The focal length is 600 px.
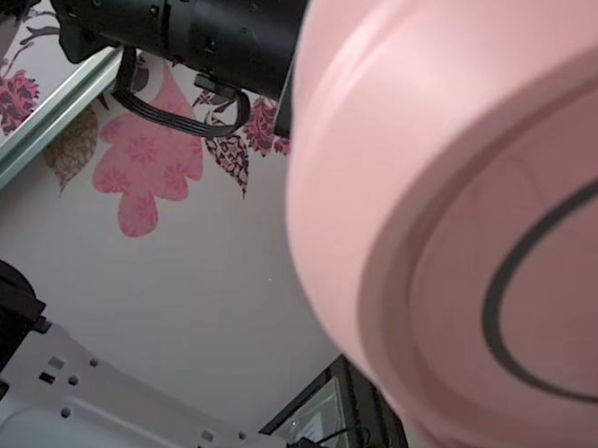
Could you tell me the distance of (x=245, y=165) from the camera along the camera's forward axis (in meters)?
0.713

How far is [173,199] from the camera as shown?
0.724 m

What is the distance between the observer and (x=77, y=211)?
720 mm

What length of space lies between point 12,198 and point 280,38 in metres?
0.558

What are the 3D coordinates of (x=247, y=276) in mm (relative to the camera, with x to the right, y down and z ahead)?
(-54, 54, 767)

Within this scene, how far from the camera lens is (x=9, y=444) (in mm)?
412

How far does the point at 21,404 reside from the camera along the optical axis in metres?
0.401

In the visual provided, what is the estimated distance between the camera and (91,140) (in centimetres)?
69.2

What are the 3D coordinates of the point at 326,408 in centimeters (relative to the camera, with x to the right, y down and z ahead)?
(4.0, 19.9, 75.8)

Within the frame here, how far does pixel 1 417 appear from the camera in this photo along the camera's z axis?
1.316 feet

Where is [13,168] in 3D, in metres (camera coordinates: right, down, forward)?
(-0.273, -0.057, 0.668)

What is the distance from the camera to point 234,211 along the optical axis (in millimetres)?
733

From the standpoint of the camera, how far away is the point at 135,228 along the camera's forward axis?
733 millimetres
